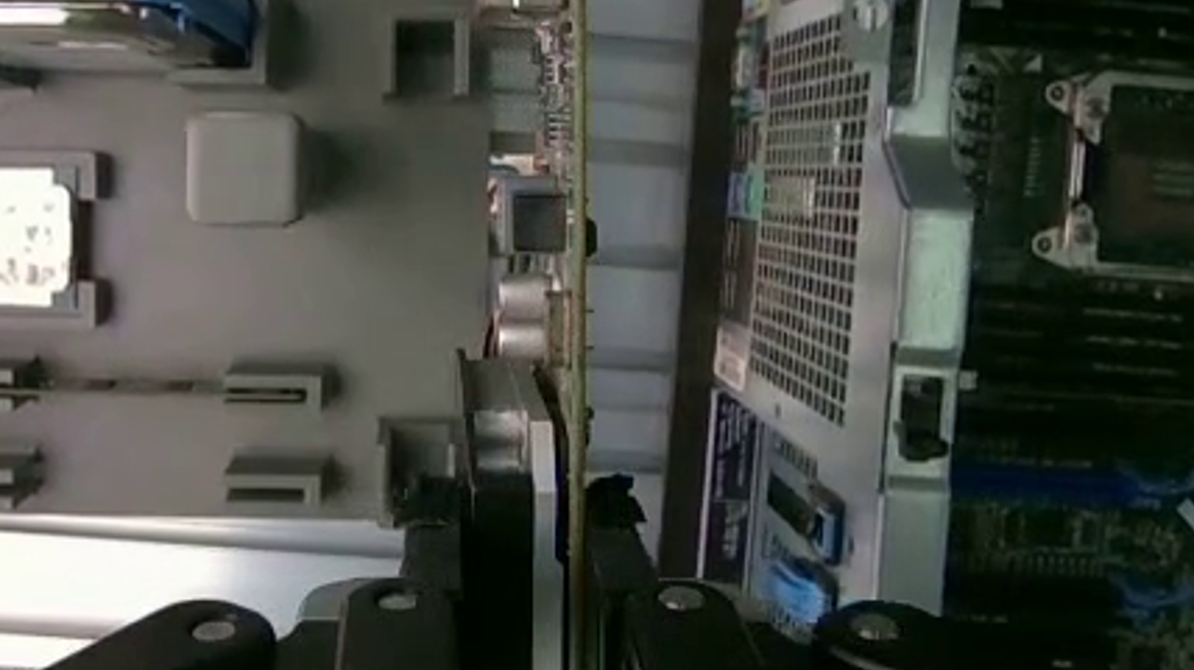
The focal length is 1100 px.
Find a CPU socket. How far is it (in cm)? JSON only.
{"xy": [1175, 160], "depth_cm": 40.3}
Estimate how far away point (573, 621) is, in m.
0.134
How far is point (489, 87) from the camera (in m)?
0.417
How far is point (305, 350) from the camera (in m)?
0.418
